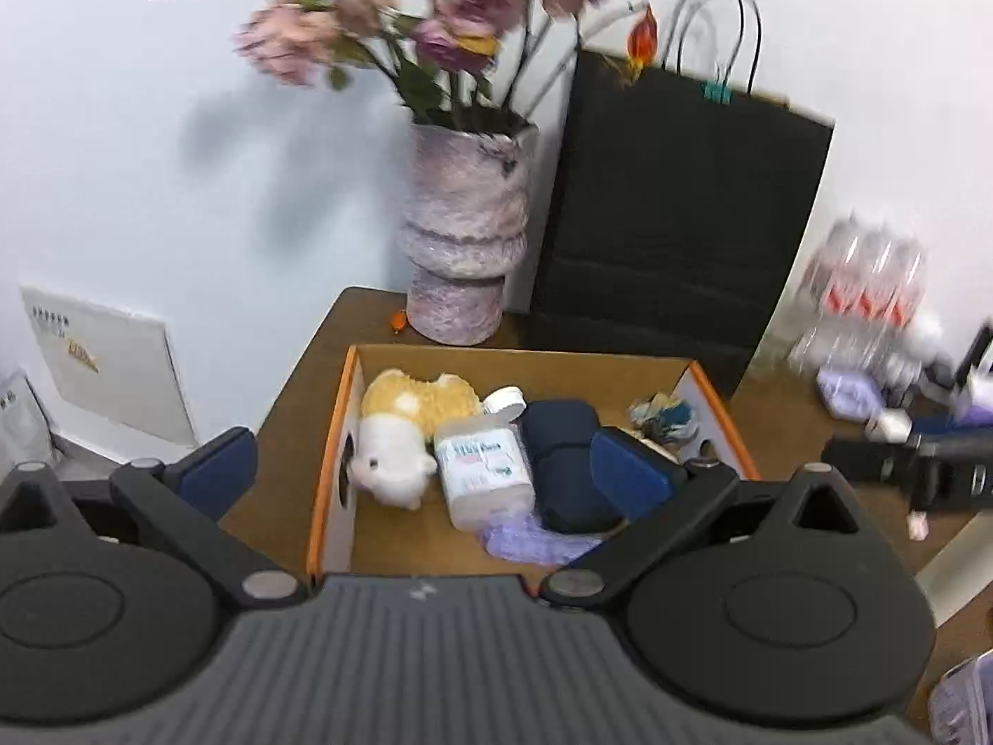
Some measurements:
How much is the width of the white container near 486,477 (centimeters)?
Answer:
7
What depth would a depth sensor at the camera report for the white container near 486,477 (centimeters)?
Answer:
37
